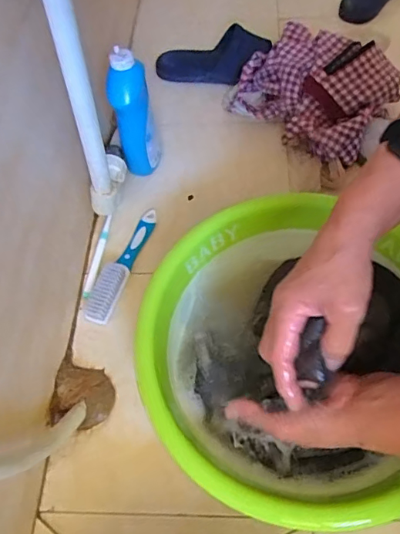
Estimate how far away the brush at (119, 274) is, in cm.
65.6
